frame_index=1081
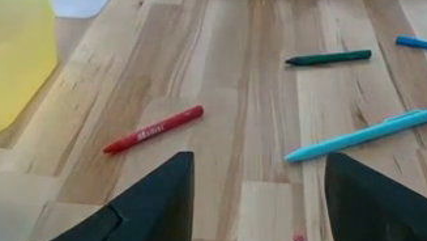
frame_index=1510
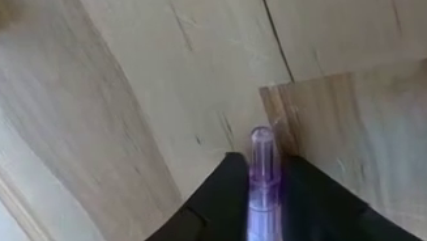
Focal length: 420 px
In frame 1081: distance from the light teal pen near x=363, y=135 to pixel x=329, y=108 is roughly 0.044 m
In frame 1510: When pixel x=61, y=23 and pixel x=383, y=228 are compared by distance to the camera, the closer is pixel x=383, y=228.
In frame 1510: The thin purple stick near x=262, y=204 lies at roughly 0.109 m from the camera.
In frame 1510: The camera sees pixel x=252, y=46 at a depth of 0.090 m.
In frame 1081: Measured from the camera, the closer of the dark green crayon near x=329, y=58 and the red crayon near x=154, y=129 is the red crayon.
